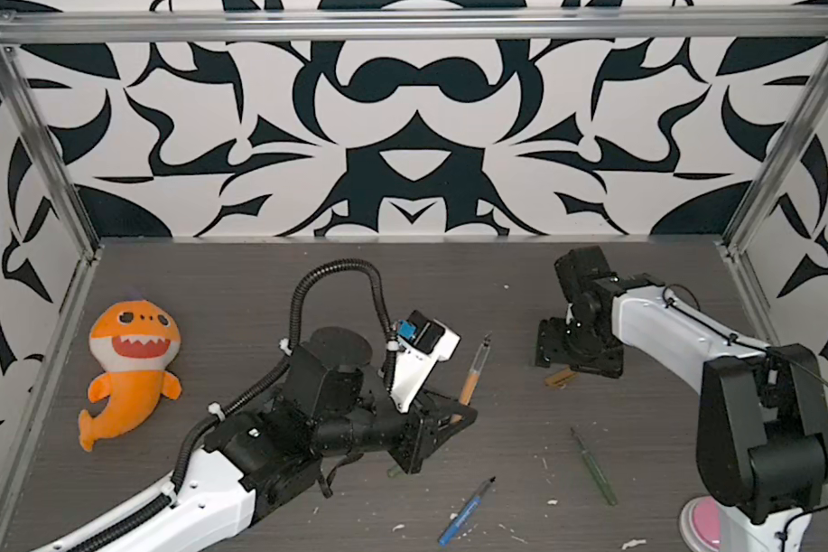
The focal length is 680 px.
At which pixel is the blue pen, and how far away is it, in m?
(466, 511), 0.911 m
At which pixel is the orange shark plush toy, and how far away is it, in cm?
(134, 342), 98.8 cm
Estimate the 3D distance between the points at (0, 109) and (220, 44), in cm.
35.3
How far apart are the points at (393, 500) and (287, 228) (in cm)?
57.3
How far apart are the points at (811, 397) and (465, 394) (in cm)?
30.9
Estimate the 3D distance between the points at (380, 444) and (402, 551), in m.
0.301
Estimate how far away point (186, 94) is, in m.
1.068
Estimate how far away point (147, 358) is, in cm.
99.4
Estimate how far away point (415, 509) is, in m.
0.916
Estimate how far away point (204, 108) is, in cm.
108.8
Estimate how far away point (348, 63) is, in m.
1.037
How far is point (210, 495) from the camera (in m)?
0.517
